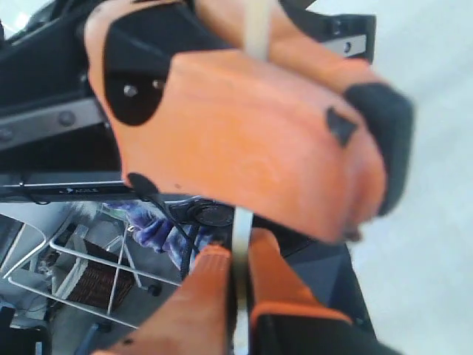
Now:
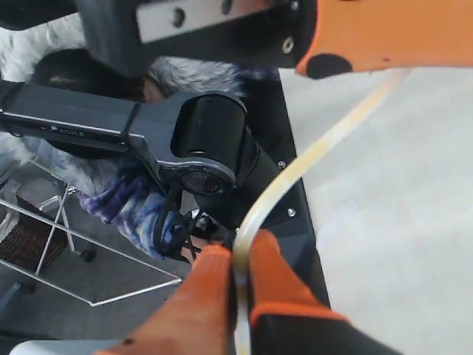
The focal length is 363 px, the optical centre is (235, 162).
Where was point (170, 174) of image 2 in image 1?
[180, 212]
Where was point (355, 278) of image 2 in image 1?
[399, 298]
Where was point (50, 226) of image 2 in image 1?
[116, 268]
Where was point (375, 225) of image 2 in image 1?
[413, 235]
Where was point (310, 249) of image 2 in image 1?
[348, 270]
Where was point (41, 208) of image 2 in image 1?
[108, 248]
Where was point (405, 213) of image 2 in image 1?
[445, 218]
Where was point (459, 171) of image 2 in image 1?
out of view
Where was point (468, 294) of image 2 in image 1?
out of view
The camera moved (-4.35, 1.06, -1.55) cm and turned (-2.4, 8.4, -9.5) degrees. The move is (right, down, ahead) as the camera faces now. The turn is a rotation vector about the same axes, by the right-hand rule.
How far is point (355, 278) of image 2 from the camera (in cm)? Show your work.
Match in image 1: (399, 298)
Lens distortion: small
With the camera's turn undone = (399, 298) rotated by (2.4, -8.4, 9.5) degrees = (315, 294)
Disparity in x = 315 - 355 = -40 px
Pixels from centre = 315 - 235 = 80 px
Depth = (focal length * move right - pixels from centre * move ahead) / disparity = (363 * (-4.35) - 80 * (-1.55)) / (-40) = (-1579.05 - (-124)) / (-40) = -1455.05 / (-40) = 36.4 cm
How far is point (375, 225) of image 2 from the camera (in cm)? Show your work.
Match in image 1: (413, 235)
Lens distortion: small
With the camera's turn undone = (413, 235) rotated by (2.4, -8.4, 9.5) degrees = (338, 238)
Disparity in x = 338 - 375 = -37 px
Pixels from centre = 338 - 235 = 103 px
Depth = (focal length * move right - pixels from centre * move ahead) / disparity = (363 * (-4.35) - 103 * (-1.55)) / (-37) = (-1579.05 - (-159.65)) / (-37) = -1419.4 / (-37) = 38.4 cm
